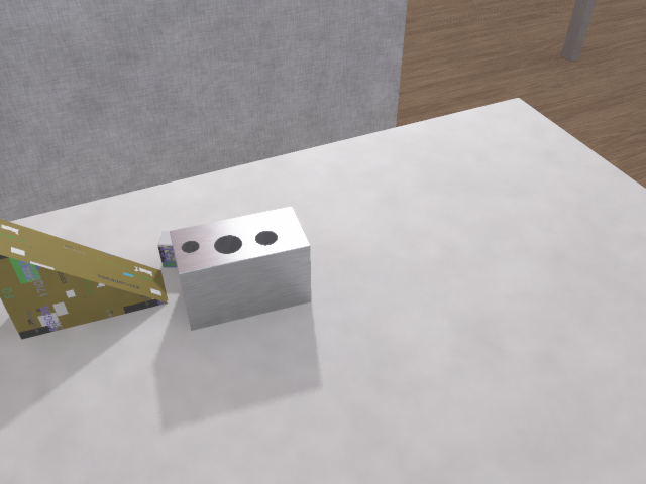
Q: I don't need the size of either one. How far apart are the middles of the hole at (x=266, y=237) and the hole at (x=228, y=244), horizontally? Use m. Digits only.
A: 0.031
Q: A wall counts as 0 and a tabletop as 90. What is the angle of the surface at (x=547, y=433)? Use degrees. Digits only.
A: 90
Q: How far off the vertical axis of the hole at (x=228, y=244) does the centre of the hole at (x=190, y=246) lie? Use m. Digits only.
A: 0.030
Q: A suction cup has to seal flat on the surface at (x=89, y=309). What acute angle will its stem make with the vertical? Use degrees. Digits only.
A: 90
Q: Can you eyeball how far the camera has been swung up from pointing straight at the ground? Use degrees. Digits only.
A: 48
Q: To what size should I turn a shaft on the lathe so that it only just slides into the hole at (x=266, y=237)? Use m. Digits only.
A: 0.019
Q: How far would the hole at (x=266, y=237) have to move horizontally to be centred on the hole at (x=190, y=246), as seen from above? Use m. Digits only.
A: 0.061
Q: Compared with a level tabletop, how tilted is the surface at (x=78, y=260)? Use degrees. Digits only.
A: 40
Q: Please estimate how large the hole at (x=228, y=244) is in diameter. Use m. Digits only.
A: 0.023
